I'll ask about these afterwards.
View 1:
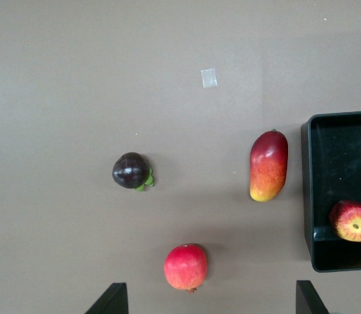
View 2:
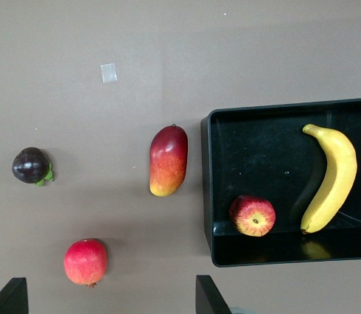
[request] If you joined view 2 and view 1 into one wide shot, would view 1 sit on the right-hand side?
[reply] No.
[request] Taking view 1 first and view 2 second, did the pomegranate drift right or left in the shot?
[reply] Left.
